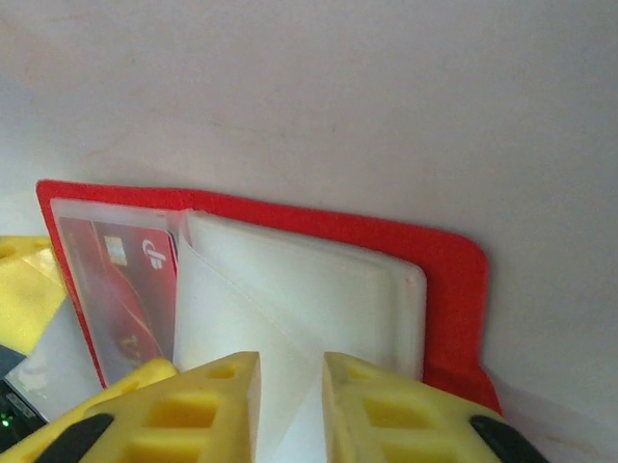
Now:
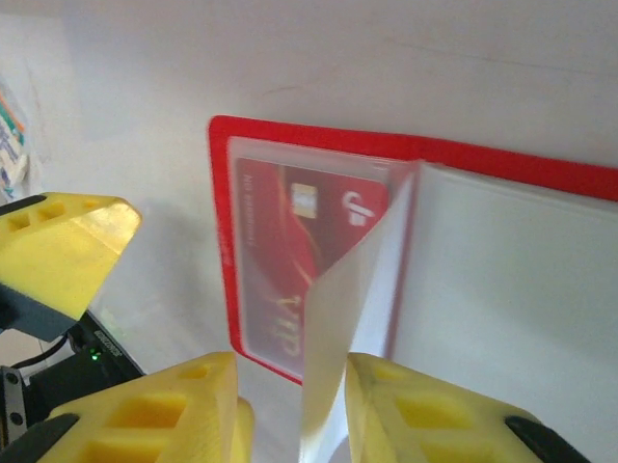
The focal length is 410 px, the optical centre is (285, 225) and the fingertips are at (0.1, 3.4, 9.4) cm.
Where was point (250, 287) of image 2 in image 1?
[98, 331]
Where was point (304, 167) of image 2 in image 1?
[108, 221]
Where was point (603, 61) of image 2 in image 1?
[278, 124]
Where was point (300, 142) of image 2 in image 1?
[101, 200]
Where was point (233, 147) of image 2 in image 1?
[55, 208]
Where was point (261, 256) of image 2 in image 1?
[97, 303]
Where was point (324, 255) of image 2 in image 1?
[142, 297]
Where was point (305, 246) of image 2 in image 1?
[128, 290]
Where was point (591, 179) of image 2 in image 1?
[298, 218]
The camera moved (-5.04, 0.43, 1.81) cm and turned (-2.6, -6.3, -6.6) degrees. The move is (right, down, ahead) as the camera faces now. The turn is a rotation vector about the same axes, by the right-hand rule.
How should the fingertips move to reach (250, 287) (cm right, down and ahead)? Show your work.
Match in image 1: (98, 331)
Lens distortion: small
Without the rotation = (98, 331) rotated by (2.6, 6.3, 6.6) degrees = (142, 289)
Disparity in x = 142 - 250 = -108 px
Pixels from centre = 142 - 285 = -143 px
Depth = (focal length * move right - pixels from centre * move ahead) / disparity = (410 * (-5.04) - (-143) * 1.81) / (-108) = (-2066.4 - (-258.83)) / (-108) = -1807.57 / (-108) = 16.7 cm
Right of the camera = (x - centre x) * depth / focal length = (250 - 285) * 16.7 / 410 = -1.4 cm
Down from the camera = (y - centre y) * depth / focal length = (287 - 225) * 16.7 / 410 = 2.5 cm
From the fingertips = (right, down, depth) - fingertips = (-1.4, 2.5, 16.7) - (0.1, 3.4, 9.4) = (-1.5, -0.9, 7.3) cm
Between the fingers? no
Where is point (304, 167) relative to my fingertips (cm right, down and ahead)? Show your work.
Match in image 1: (108, 221)
Lens distortion: small
Without the rotation = (108, 221) rotated by (2.6, 6.3, 6.6) degrees = (161, 186)
Disparity in x = 161 - 304 = -143 px
Pixels from centre = 161 - 285 = -124 px
Depth = (focal length * move right - pixels from centre * move ahead) / disparity = (410 * (-5.04) - (-124) * 1.81) / (-143) = (-2066.4 - (-224.44)) / (-143) = -1841.96 / (-143) = 12.9 cm
Right of the camera = (x - centre x) * depth / focal length = (304 - 285) * 12.9 / 410 = 0.6 cm
Down from the camera = (y - centre y) * depth / focal length = (167 - 225) * 12.9 / 410 = -1.8 cm
From the fingertips = (right, down, depth) - fingertips = (0.6, -1.8, 12.9) - (0.1, 3.4, 9.4) = (0.5, -5.2, 3.5) cm
Between the fingers? no
